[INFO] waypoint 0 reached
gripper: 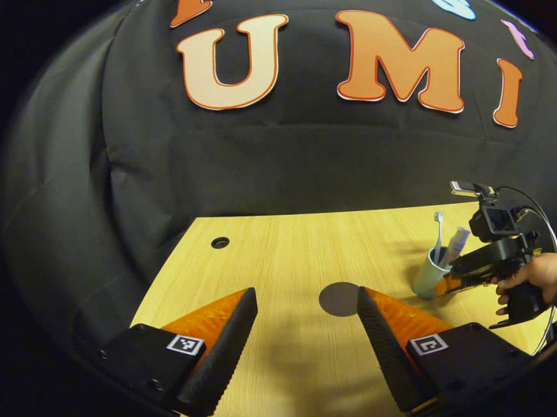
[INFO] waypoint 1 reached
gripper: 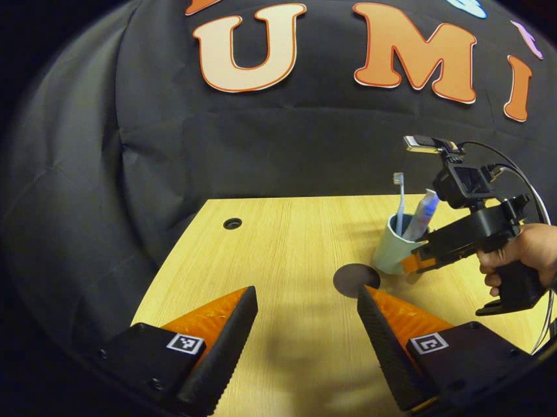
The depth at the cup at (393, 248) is 11.6 inches.
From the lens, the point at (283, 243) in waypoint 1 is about 18.0 inches away.
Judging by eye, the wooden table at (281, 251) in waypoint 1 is 17.2 inches from the camera.
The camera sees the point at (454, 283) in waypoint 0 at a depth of 7.7 inches.
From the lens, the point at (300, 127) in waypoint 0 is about 18.5 inches away.
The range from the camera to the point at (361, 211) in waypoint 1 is 21.1 inches.
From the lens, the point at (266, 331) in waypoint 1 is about 10.8 inches away.
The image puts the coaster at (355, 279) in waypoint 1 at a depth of 13.7 inches.
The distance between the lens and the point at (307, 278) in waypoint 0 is 15.7 inches.
